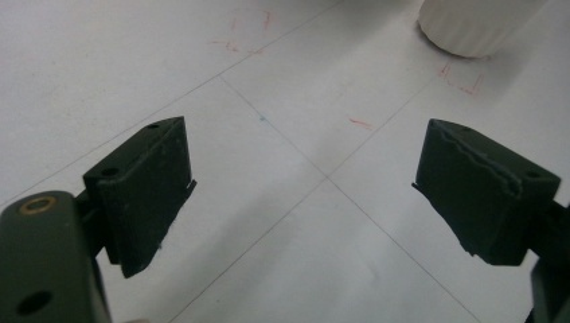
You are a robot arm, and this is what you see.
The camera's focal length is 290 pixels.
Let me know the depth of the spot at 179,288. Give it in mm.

Around 121mm

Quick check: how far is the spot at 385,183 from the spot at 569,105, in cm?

Around 14.6cm

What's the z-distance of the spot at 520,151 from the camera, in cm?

Around 17.0cm

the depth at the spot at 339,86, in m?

Around 0.183m

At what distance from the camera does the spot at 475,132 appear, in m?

Around 0.084m

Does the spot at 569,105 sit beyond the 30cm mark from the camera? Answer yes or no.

No

